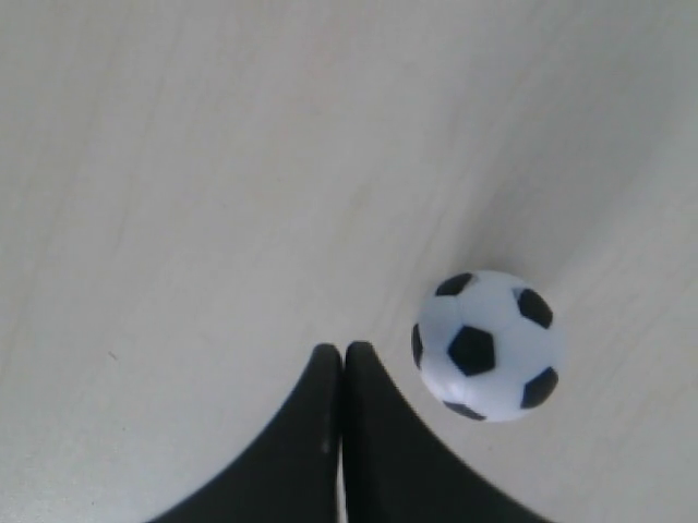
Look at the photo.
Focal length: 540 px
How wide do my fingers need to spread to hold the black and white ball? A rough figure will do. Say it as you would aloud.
three centimetres
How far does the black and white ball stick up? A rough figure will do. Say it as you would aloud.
three centimetres
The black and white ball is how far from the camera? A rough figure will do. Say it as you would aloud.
eleven centimetres
